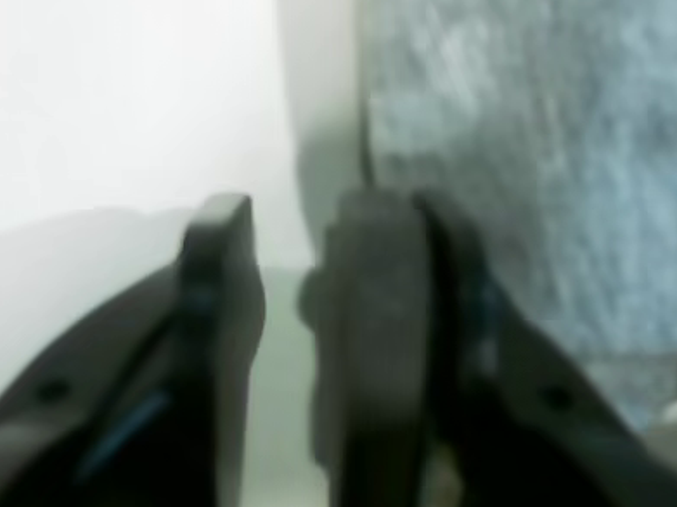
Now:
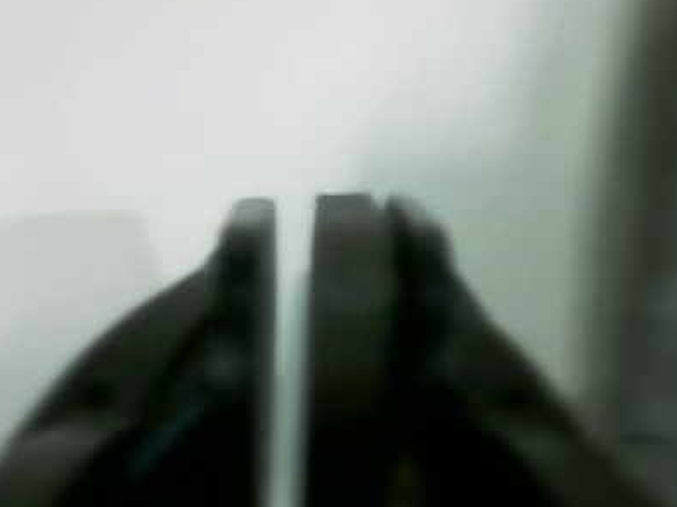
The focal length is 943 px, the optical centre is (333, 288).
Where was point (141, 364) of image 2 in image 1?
on the gripper
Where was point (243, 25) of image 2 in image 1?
out of view
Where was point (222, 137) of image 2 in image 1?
out of view
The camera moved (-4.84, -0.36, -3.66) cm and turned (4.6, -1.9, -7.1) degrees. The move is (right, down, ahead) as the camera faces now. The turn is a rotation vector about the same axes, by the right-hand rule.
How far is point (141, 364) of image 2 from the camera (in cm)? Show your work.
Match in image 1: it moves with the camera, so can't triangulate
Estimated depth ≈ 8.8 cm
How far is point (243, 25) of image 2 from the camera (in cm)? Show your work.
Match in image 1: out of view, so can't triangulate
Estimated depth ≈ 16.4 cm
